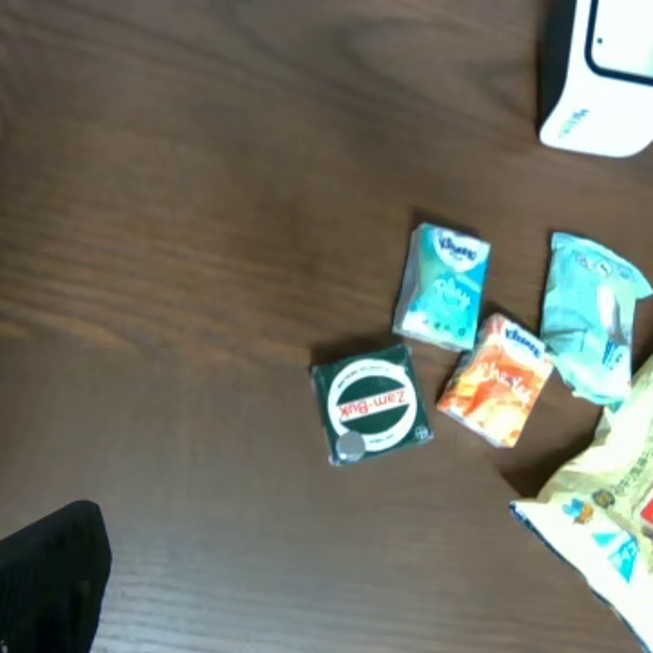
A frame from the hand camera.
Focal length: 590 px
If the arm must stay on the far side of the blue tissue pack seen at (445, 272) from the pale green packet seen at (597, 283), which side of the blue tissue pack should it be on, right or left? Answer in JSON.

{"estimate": "left"}

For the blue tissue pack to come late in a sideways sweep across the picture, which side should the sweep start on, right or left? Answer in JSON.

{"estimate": "left"}

